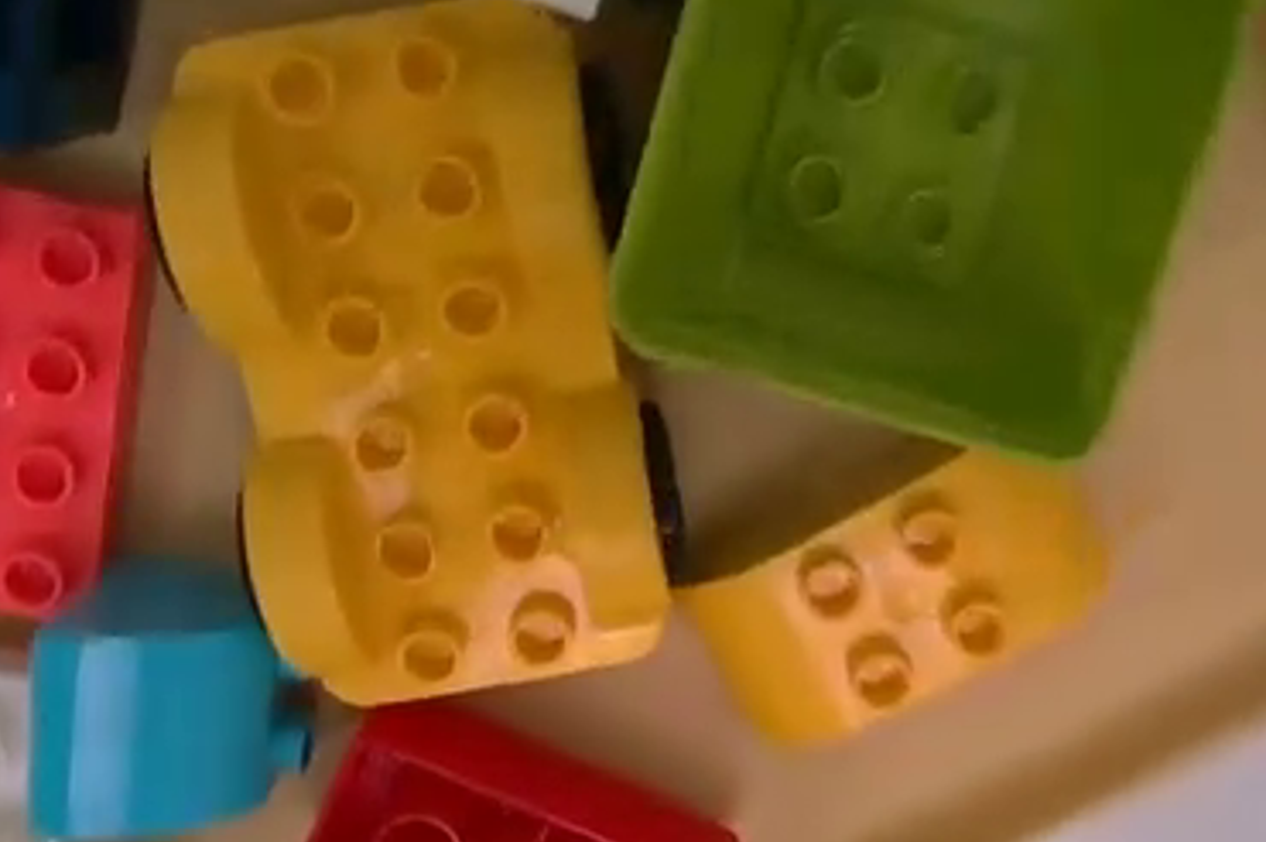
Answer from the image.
Question: Moving the yellow curved block near (905, 590) away from the photo's centre by pulling: which side is the puller on, right or left?
Answer: right

Question: If the green bin-like block near (939, 124) were moved slightly leftward in the frame, would it get farther from the red studded brick near (11, 391) in the image?
Answer: no

Question: From the camera, which is not to the right of the other, the yellow curved block near (905, 590) or the red studded brick near (11, 391)?
Answer: the red studded brick

